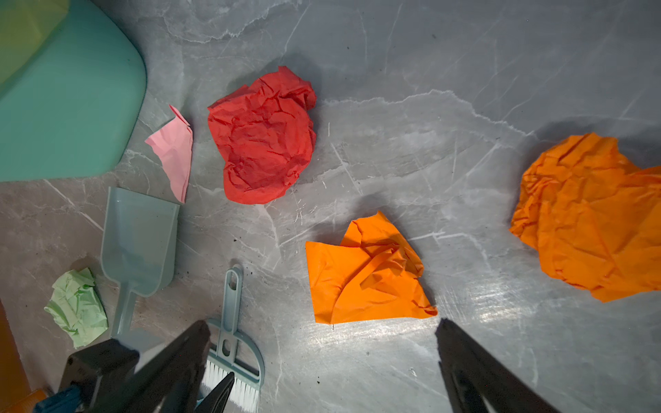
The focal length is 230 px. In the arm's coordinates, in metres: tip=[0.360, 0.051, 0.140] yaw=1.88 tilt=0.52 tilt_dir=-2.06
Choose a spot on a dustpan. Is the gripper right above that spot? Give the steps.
Dustpan: at (138, 243)
Where the gripper would land: (368, 249)
Offset right in the picture ~ -0.321 m
Offset up in the picture ~ -0.031 m, ignoring height (the point only appears above the landing spot because of the viewpoint)
Picture right, in the arm's axes = (cos(yaw), sin(yaw)) = (cos(1.88), sin(1.88)) = (-0.304, 0.953)
Picture up, in the arm's axes = (-sin(yaw), cos(yaw)) = (-0.953, -0.304)
Move = offset right * picture right + offset up * picture up = -0.321 * (-0.304, 0.953) + (-0.031) * (-0.953, -0.304) = (0.127, -0.296) m
New position = tip + move = (0.360, 0.051) + (0.127, -0.296) = (0.487, -0.245) m
Distance to move = sqrt(0.127**2 + (-0.296)**2) = 0.322 m
Lined up (within 0.02 m)? 0.322 >= 0.02, so no
